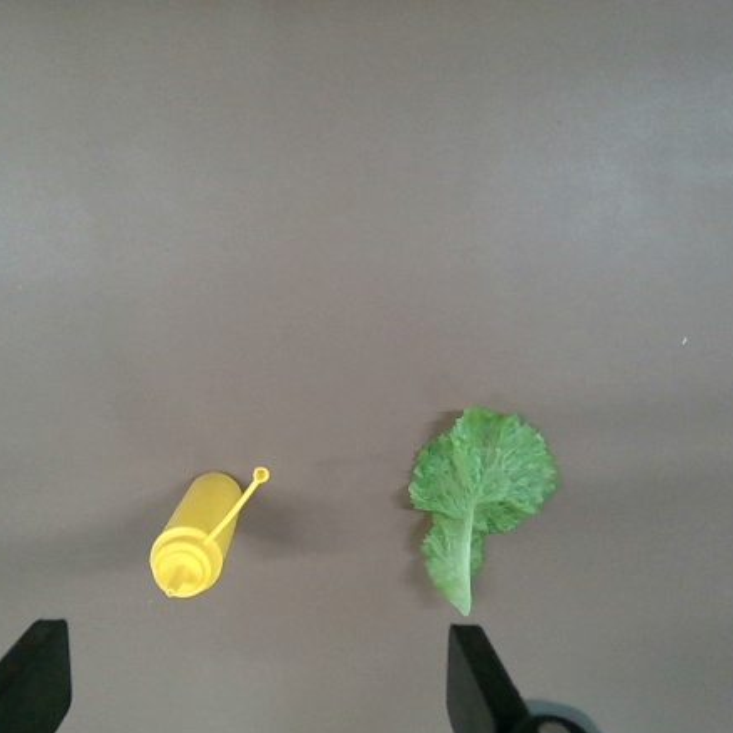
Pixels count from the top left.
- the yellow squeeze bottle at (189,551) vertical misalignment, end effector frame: Down 6.3 cm.
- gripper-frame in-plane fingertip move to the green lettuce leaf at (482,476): Right 16.0 cm, down 4.3 cm.
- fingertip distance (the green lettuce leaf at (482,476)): 40.6 cm.
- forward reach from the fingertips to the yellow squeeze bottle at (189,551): 24.5 cm.
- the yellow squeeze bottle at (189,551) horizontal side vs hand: Left.
